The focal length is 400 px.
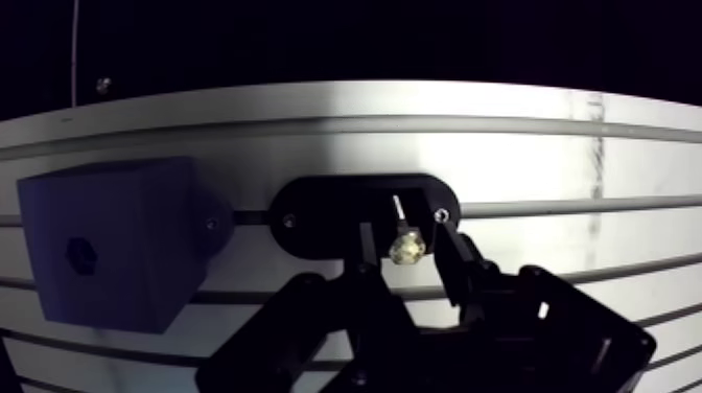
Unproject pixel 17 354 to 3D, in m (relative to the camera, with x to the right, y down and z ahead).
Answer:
(-0.280, 0.136, 0.250)

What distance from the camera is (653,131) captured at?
0.218 meters

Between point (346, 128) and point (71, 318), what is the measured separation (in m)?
0.179

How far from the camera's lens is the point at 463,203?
223 mm

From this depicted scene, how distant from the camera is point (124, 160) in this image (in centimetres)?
21.8

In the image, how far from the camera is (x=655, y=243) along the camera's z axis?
0.228 m

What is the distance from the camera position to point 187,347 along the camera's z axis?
0.795ft

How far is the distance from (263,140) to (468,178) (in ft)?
0.382

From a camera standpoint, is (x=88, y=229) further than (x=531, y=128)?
No

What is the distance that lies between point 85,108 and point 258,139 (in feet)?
0.386

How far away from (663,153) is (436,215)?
0.186 metres

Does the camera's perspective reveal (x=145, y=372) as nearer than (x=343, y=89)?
No

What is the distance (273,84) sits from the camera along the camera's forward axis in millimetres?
210

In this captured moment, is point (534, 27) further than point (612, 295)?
No

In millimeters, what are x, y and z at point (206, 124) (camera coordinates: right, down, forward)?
(-74, -43, 217)

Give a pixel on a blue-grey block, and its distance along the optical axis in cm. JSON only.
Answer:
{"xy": [115, 246], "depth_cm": 15.4}

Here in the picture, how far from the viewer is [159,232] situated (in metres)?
0.167

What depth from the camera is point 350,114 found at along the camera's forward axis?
21.3 cm

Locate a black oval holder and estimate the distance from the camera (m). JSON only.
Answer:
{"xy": [323, 214], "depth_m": 0.213}
